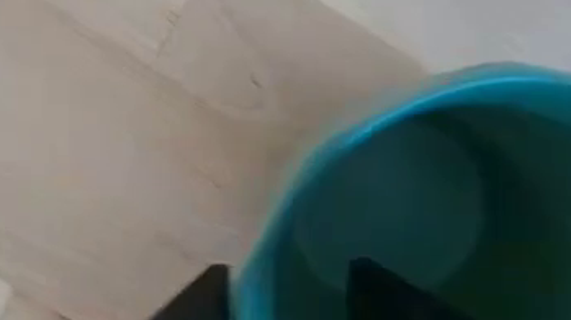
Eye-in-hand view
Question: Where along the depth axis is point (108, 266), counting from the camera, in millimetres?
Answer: 182 mm.

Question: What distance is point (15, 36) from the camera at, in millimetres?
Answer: 169 mm.

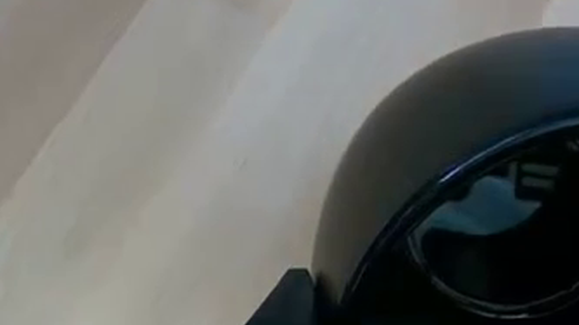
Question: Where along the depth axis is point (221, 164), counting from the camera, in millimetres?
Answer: 224 mm.

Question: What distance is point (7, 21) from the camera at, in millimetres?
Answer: 221 mm.

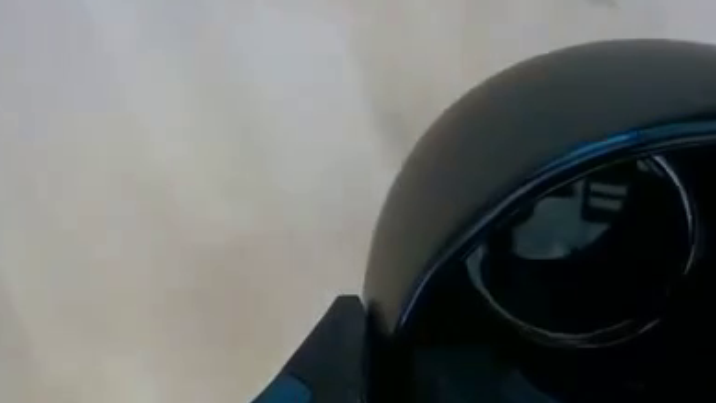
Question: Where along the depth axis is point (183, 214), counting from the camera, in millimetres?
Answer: 254 mm.

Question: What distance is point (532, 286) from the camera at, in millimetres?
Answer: 152 mm.

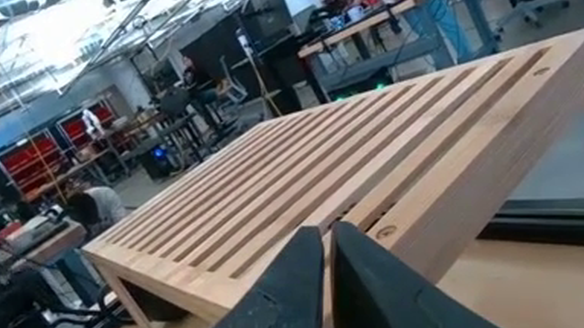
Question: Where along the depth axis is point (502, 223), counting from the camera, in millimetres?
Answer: 437 mm.

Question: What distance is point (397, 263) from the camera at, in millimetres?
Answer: 85 mm.

